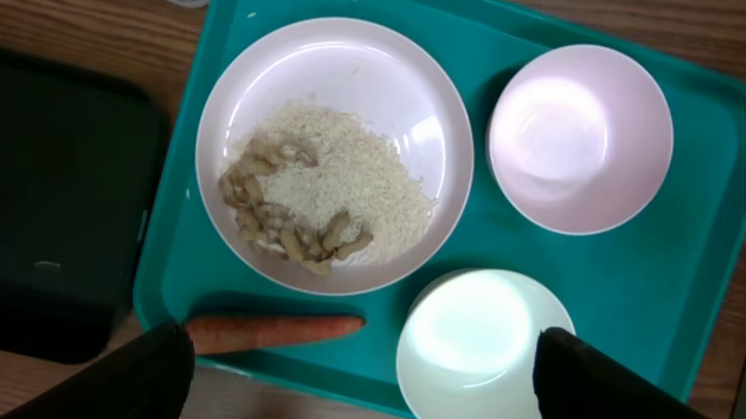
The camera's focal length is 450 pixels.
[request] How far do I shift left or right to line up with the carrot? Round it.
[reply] left: 9 centimeters
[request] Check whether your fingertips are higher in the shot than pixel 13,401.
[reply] yes
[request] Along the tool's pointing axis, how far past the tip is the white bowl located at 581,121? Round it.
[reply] about 24 centimeters
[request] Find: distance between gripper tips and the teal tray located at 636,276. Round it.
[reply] about 32 centimeters
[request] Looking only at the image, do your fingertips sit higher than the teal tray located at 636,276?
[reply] no
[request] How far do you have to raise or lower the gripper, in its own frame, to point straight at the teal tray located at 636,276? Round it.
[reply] down: 14 centimeters
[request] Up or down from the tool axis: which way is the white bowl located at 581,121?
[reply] down
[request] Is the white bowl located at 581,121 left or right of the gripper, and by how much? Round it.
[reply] right: 16 centimeters
